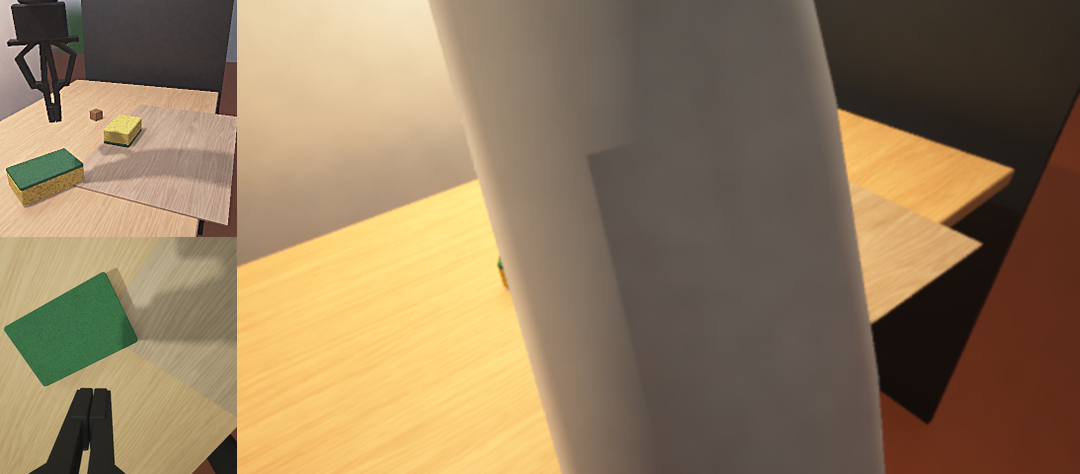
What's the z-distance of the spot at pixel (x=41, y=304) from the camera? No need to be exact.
around 0.21 m
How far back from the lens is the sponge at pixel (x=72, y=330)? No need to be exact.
around 0.19 m
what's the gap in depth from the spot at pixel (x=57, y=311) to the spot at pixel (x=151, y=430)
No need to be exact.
around 0.10 m
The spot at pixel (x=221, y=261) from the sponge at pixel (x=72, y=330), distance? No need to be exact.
around 0.17 m
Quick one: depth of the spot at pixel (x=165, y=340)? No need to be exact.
around 0.23 m
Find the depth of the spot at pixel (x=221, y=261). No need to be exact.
around 0.21 m
